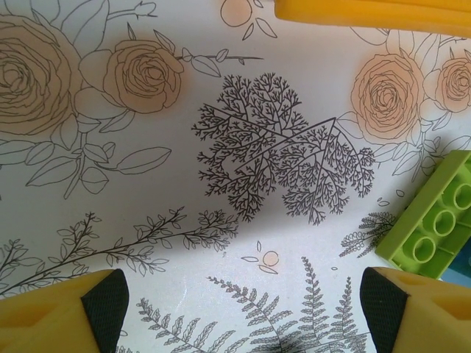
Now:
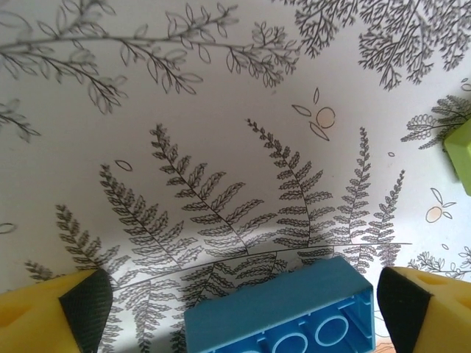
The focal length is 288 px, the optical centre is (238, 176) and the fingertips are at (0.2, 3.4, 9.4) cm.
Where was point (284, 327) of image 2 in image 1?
out of view
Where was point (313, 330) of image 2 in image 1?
out of view
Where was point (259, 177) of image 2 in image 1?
[227, 314]
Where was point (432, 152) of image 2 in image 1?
[370, 257]
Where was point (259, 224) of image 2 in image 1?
[236, 348]
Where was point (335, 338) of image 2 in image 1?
out of view
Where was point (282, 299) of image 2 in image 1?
out of view
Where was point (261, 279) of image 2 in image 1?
out of view
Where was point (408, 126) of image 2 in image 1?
[343, 244]
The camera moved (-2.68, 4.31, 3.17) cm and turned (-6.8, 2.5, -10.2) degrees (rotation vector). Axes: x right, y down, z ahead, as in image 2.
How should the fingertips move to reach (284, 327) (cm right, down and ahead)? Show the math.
In image 1: out of view, so can't triangulate
Depth ≈ 9.7 cm
Right of the camera = (x - centre x) · depth / focal length = (284 - 238) · 9.7 / 288 = 1.5 cm
Down from the camera = (y - centre y) · depth / focal length = (327 - 176) · 9.7 / 288 = 5.1 cm
From the fingertips = (right, down, depth) - fingertips = (1.5, 5.1, 9.7) - (0.2, 3.4, 9.4) = (1.3, 1.7, 0.3) cm
Would closing now pinch that exact spot? maybe
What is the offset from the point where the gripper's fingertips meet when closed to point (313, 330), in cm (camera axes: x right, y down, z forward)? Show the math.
In image 1: out of view, so can't triangulate
Depth ≈ 10.0 cm
Right of the camera = (x - centre x) · depth / focal length = (313 - 238) · 10.0 / 288 = 2.6 cm
Down from the camera = (y - centre y) · depth / focal length = (330 - 176) · 10.0 / 288 = 5.3 cm
From the fingertips = (right, down, depth) - fingertips = (2.6, 5.3, 10.0) - (0.2, 3.4, 9.4) = (2.4, 1.9, 0.6) cm
Would closing now pinch that exact spot? no
